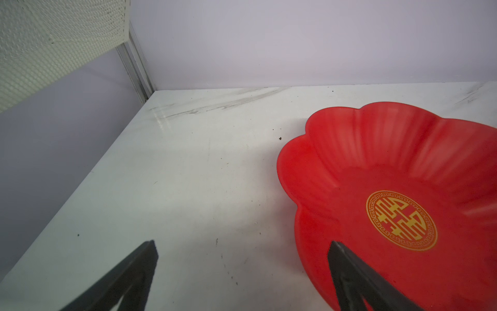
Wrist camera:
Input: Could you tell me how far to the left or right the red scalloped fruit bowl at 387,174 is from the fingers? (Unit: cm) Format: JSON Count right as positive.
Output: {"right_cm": 17.8}
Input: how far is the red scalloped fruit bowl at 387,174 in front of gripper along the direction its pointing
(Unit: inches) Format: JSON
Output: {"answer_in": 4.6}
